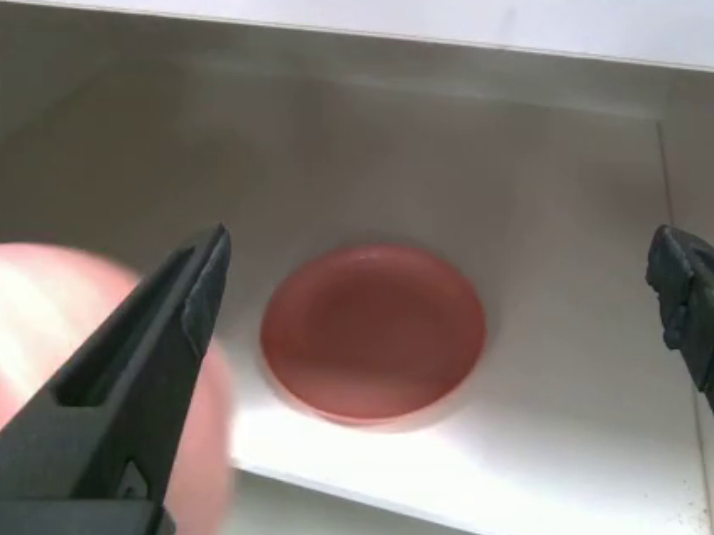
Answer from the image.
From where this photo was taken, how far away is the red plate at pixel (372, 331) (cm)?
40.0
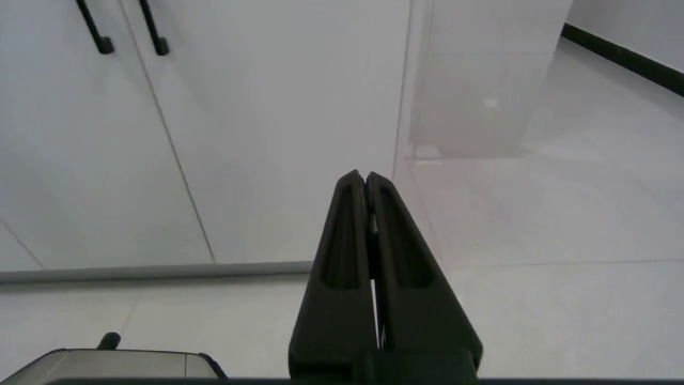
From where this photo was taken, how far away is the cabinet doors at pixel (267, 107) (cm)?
55.6
